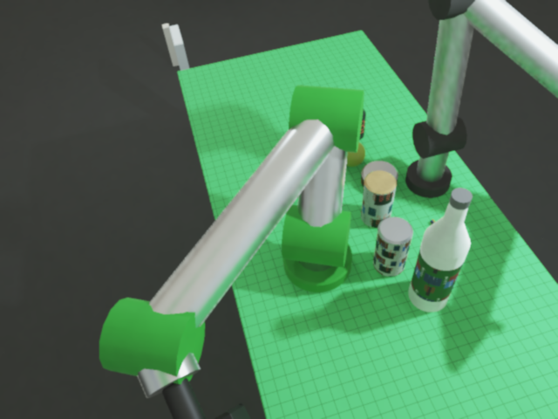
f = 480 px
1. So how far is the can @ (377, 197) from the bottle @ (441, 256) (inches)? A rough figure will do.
roughly 9 inches
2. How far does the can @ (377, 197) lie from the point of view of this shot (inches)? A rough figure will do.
roughly 39 inches
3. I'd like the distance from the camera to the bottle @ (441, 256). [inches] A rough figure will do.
roughly 31 inches
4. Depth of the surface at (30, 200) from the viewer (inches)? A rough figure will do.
roughly 92 inches
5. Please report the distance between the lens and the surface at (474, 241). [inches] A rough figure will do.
roughly 40 inches
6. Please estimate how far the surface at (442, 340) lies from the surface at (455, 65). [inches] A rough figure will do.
roughly 20 inches
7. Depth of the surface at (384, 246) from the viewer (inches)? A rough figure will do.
roughly 36 inches
